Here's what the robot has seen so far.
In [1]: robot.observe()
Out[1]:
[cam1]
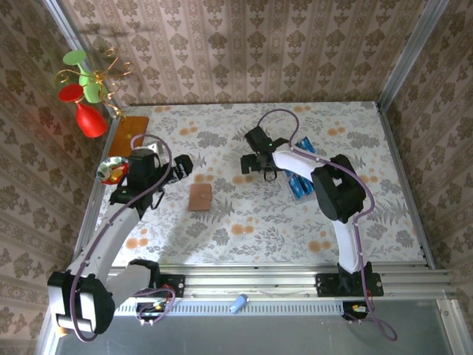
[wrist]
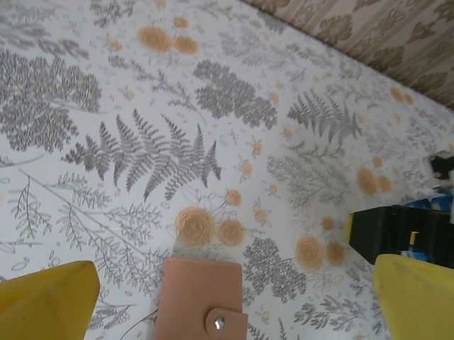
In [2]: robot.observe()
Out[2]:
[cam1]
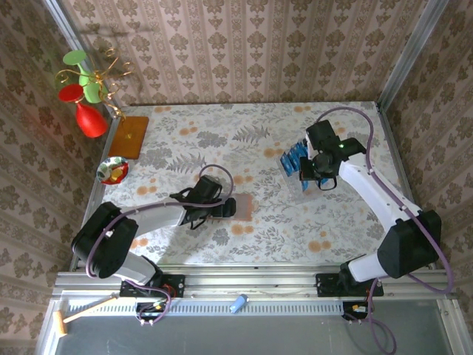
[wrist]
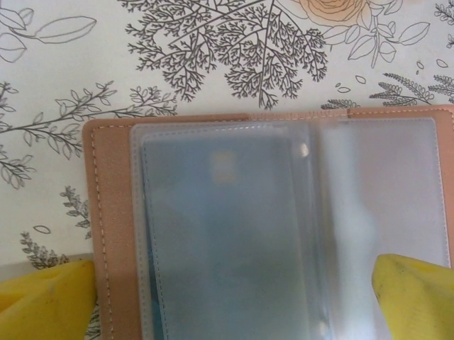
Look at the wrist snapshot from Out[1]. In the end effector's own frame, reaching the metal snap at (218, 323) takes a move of 0 inches to the left, 6 inches down and 3 inches forward.
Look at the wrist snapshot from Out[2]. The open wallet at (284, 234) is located 1 inch from the end effector's fingertips.
